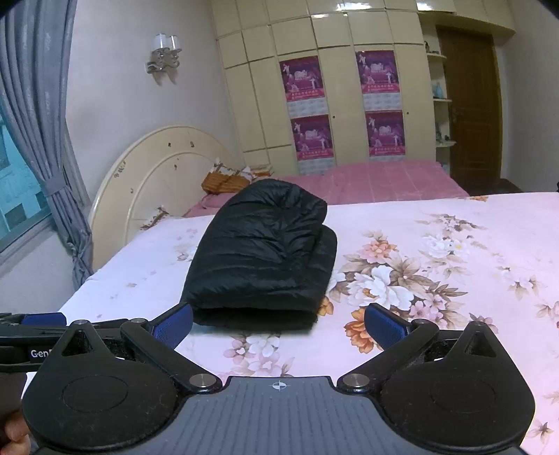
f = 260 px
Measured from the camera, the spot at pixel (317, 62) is 206.4 centimetres away.
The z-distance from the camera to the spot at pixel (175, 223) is 89.8 centimetres.
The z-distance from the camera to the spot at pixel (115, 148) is 117.9 centimetres.
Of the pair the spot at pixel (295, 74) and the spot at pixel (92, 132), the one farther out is the spot at pixel (295, 74).
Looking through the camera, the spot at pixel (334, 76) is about 210.6 centimetres away.
